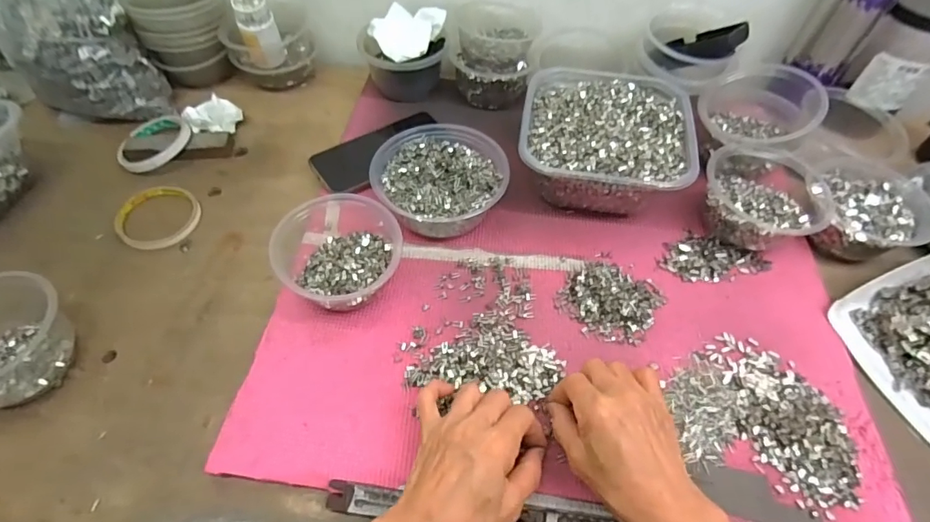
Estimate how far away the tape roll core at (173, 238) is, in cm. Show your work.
Endpoints: (114, 218), (200, 218)
Real size ≈ 9.5 cm
Size in pixels = 200 - 114 = 86 px
Focal length ≈ 480 px
Depth = focal length * real size / size in pixels = 480 * 9.5 / 86 = 53.0 cm
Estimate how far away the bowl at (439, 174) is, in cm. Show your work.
Endpoints: (369, 179), (510, 179)
Real size ≈ 14.9 cm
Size in pixels = 510 - 369 = 141 px
Depth = focal length * real size / size in pixels = 480 * 14.9 / 141 = 50.7 cm
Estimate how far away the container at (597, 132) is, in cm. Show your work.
Endpoints: (518, 143), (697, 144)
Real size ≈ 19.9 cm
Size in pixels = sqrt((697 - 518)^2 + (144 - 143)^2) = 179 px
Depth = focal length * real size / size in pixels = 480 * 19.9 / 179 = 53.4 cm
